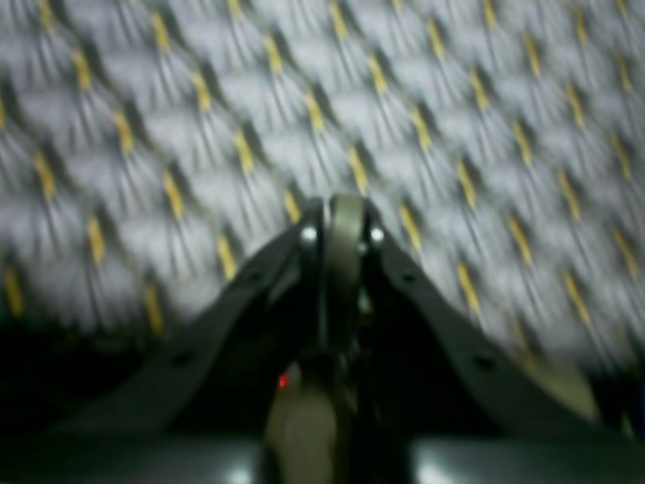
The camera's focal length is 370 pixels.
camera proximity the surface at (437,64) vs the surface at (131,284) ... the surface at (131,284)
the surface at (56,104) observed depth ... 0.225 m
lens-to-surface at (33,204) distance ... 0.215 m
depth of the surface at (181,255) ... 0.215 m
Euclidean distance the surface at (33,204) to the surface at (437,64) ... 0.267 m
